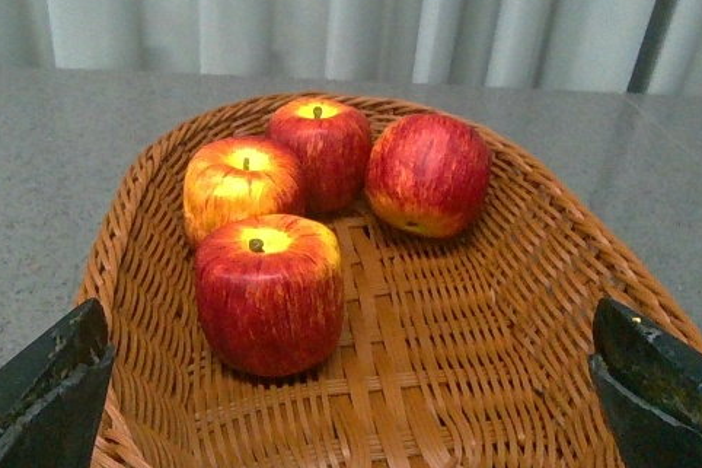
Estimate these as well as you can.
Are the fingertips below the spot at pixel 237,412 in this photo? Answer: No.
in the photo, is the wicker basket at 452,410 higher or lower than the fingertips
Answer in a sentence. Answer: The wicker basket at 452,410 is lower in the photo.
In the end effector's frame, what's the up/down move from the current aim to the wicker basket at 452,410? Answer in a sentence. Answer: The vertical component of the wicker basket at 452,410's offset from the gripper axis, in the wrist image, is 14.1 cm down.
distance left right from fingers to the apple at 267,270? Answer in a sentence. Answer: The lateral move that lines the hand up with the apple at 267,270 is 1.7 cm left.
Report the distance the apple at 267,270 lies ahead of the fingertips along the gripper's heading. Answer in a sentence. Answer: The axial distance from the jaws to the apple at 267,270 is 11.0 cm.
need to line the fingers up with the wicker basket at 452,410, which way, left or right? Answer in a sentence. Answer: In this image, the wicker basket at 452,410 sits on the gripper's right.
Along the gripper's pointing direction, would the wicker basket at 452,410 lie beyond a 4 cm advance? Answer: Yes
